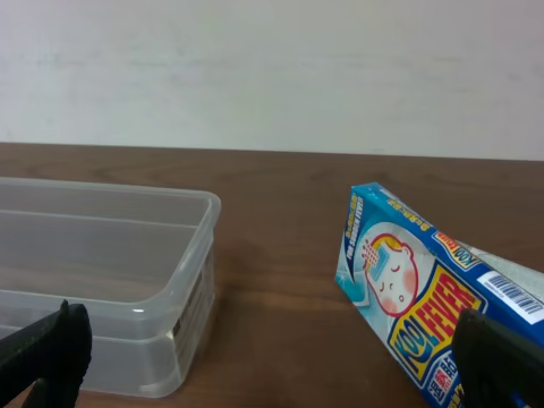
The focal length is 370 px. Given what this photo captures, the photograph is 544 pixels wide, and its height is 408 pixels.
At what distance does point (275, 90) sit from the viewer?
1.849 feet

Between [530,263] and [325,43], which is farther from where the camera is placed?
[325,43]

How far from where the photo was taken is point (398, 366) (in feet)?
0.889

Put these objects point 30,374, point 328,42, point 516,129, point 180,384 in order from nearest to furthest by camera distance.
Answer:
point 30,374
point 180,384
point 328,42
point 516,129

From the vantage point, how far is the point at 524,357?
0.070 metres

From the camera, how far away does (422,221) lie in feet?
0.817

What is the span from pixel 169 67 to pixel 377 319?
1.557 ft

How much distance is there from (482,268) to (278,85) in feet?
1.403

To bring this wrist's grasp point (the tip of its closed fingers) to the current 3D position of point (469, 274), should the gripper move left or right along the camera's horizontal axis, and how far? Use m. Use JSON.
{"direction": "right", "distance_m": 0.113}

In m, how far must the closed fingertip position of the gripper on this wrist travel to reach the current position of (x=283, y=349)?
0.204

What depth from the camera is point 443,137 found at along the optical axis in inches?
22.61

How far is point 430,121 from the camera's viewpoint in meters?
0.564

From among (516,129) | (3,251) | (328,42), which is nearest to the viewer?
(3,251)

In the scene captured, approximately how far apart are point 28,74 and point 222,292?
528mm

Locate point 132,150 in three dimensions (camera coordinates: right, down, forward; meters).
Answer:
(-0.239, -0.092, 0.627)

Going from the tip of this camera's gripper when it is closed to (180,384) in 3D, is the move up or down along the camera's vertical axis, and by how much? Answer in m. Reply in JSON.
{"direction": "down", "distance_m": 0.093}

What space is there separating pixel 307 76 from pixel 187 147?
23.4 cm

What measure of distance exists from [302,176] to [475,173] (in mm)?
260

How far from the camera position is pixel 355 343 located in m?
0.289

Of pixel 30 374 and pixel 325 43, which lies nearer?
pixel 30 374

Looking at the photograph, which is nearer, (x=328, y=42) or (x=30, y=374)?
(x=30, y=374)

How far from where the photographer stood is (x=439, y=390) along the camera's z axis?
236 millimetres

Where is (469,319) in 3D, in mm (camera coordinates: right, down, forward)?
(48, 28, 89)

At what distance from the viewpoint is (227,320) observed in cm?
31.0

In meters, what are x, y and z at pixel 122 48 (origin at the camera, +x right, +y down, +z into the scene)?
(-0.228, -0.239, 0.557)

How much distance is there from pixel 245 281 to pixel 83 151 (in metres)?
0.440

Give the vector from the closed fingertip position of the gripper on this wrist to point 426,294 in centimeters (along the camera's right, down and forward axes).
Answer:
(10.1, 2.4, 14.3)
